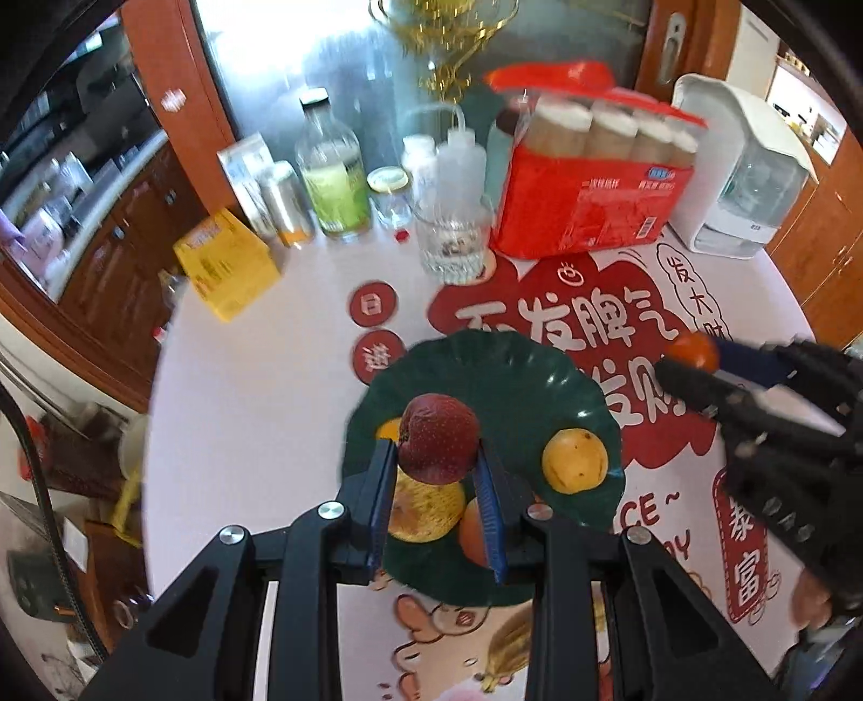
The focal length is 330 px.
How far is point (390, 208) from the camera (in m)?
0.39
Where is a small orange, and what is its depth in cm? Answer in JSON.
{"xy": [690, 349], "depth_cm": 11.5}
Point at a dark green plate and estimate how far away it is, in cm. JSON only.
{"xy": [526, 390], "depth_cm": 29.6}
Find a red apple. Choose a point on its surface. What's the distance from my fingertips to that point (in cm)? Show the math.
Where the fingertips would meet: pixel (429, 452), depth ~ 13.1 cm
Red apple: pixel (438, 432), depth ~ 11.1 cm
Forward = object depth - fingertip depth = 11.1 - 13.1 = -2.0 cm
Right of the fingertips ~ 0.3 cm
Down from the fingertips ~ -1.2 cm
Straight-line distance = sqrt(forward**2 + right**2 + down**2) = sqrt((-2.0)**2 + 0.3**2 + (-1.2)**2) = 2.4 cm
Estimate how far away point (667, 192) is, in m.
0.29
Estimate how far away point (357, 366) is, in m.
0.33
